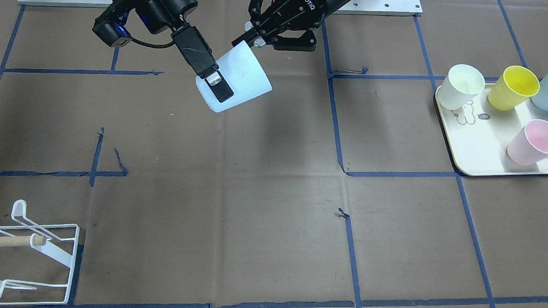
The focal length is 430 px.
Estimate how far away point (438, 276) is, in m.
0.78
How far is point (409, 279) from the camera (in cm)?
77.1
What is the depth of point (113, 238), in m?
0.78
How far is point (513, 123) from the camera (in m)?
0.94
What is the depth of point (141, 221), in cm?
80.0
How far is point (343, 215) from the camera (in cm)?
82.3
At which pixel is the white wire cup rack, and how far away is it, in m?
(25, 262), 0.752 m
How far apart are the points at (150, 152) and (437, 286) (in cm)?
59.1
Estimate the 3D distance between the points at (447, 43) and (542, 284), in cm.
55.0
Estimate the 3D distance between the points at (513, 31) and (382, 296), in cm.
75.0
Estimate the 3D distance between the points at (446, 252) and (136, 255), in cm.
56.8
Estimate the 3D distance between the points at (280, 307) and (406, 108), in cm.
49.6
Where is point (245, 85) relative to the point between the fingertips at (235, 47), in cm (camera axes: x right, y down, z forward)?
1.4, 5.3, -3.0
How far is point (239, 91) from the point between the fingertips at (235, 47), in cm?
6.8
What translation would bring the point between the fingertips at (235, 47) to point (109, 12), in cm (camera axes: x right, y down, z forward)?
-15.5, -3.7, -5.3
